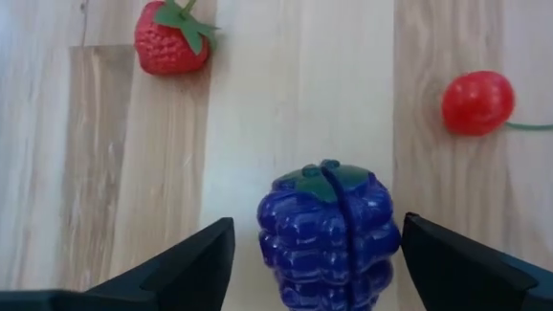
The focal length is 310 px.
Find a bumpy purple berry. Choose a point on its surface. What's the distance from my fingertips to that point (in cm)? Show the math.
Where the fingertips would meet: at (315, 229), depth ≈ 11.0 cm
Bumpy purple berry: at (327, 245), depth ≈ 9.1 cm
Forward = object depth − fingertip depth = 9.1 − 11.0 = -1.9 cm
Right of the fingertips ≈ 0.2 cm
Down from the fingertips ≈ 0.1 cm
Distance = √(forward² + right² + down²) = √((-1.9)² + 0.2² + 0.1²) = 1.9 cm
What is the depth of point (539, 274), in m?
0.063
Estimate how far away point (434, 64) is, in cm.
13.8
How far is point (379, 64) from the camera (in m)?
0.142
